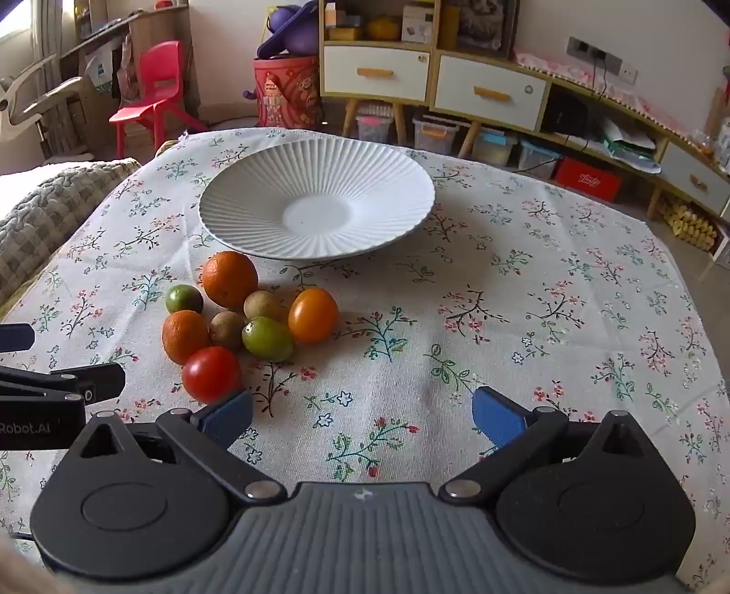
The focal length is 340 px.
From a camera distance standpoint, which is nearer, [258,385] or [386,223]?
[258,385]

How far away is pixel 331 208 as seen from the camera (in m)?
0.317

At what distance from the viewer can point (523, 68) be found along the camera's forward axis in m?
0.794

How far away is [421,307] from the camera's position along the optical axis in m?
0.246

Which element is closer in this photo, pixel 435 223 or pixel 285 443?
pixel 285 443

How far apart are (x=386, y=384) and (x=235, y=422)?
0.114m

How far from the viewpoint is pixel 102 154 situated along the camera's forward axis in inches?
49.86

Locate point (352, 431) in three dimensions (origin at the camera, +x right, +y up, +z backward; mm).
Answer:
(-5, -68, -185)

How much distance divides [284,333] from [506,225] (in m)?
0.260

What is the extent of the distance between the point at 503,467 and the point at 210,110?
1862 millimetres

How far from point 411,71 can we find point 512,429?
1.159 metres

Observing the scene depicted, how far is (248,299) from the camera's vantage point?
0.224 m

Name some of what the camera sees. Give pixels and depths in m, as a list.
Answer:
- red tomato (211,373): 0.177 m
- orange tomato (314,315): 0.212 m
- white ribbed plate (315,201): 0.324 m

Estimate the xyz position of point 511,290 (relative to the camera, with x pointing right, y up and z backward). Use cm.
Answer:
(12.6, 1.7, -26.8)

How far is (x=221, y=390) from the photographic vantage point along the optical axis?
0.585 feet

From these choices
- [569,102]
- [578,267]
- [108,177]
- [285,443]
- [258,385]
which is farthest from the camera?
[569,102]

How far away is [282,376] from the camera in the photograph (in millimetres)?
208

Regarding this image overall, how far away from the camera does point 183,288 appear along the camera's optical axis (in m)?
0.219
